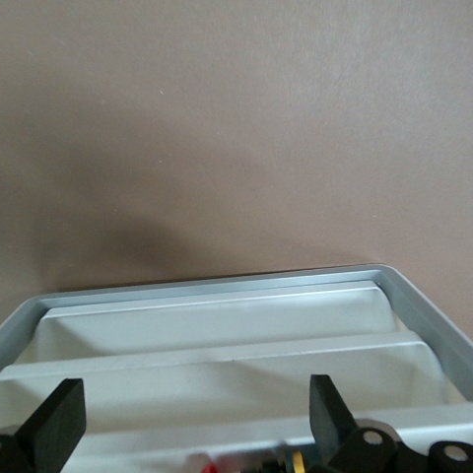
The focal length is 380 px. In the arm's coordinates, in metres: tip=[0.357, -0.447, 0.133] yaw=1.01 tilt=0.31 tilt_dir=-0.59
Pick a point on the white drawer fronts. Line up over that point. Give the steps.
White drawer fronts: pixel (201, 380)
Where the gripper would land: (210, 254)
Gap right in the picture ≈ -0.002 m
Gap up in the picture ≈ -0.024 m
Picture right, in the arm's axes = (cos(yaw), sin(yaw)) = (cos(1.01), sin(1.01)) = (0.532, 0.847)
Picture up, in the arm's axes = (-sin(yaw), cos(yaw)) = (-0.847, 0.532)
Move = gap right × picture right + gap up × picture up = -0.002 × (0.532, 0.847) + (-0.024) × (-0.847, 0.532) = (0.019, -0.014) m
Target = tip + move = (0.357, -0.447) + (0.019, -0.014) = (0.376, -0.461) m
Distance to move = √(0.019² + (-0.014)²) = 0.024 m
Lined up before moving (within 0.02 m)? 0.024 ≥ 0.02, so no
